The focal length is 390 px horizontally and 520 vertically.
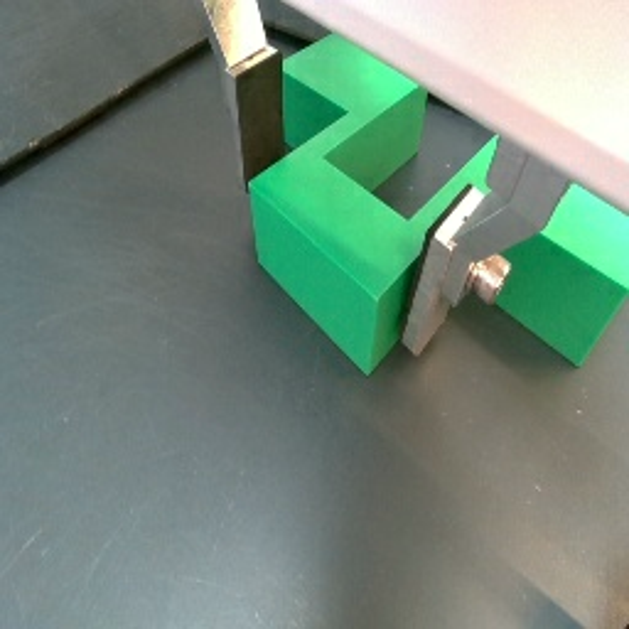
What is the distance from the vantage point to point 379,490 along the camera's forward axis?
11.4 centimetres

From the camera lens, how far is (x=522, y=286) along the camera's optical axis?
0.449 ft

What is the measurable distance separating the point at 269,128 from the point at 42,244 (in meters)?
0.110

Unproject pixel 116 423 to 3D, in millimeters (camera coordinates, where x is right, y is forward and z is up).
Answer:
(-63, 127, -27)

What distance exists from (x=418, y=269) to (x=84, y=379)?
0.119m

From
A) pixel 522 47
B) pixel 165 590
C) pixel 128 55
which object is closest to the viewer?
pixel 522 47

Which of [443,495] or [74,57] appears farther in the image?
[74,57]

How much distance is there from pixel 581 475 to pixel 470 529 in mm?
38

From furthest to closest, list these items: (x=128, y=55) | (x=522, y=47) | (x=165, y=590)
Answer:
(x=128, y=55) > (x=165, y=590) > (x=522, y=47)

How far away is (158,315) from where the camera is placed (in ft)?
0.492

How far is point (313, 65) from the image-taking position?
0.675ft

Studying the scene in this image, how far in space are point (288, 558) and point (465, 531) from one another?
0.050 meters

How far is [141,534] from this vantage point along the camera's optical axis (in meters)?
0.109

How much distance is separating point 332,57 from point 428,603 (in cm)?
19.7

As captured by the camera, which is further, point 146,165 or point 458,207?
point 146,165

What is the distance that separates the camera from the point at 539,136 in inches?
2.44

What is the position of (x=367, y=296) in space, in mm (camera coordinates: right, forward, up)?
(18, 118, 5)

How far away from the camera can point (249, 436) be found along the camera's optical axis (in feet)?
0.407

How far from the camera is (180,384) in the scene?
13.4 cm

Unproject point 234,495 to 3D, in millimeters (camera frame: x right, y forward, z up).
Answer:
(-22, 115, -40)

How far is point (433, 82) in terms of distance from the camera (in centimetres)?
7.1

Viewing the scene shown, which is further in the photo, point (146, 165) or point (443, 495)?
point (146, 165)

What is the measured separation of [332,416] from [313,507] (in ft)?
0.077
